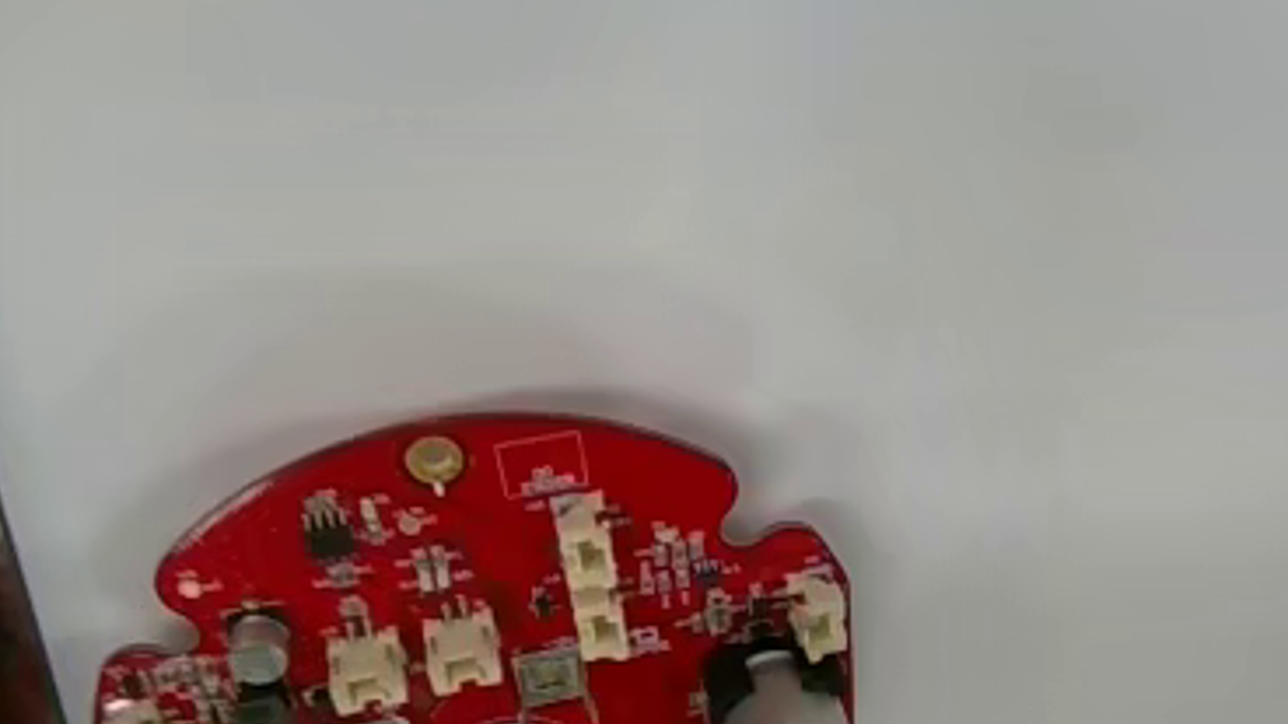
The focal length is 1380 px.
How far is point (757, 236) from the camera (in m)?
0.163
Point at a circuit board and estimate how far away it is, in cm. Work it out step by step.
Pixel: (348, 641)
Endpoints: (99, 684), (848, 693)
Size in pixels = √((848 − 99)² + (693 − 684)²) = 749 px
Real size ≈ 8.8 cm
Depth = focal length × real size ÷ size in pixels = 1380 × 8.8 ÷ 749 = 16.2 cm
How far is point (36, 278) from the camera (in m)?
0.147
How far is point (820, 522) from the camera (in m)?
0.180
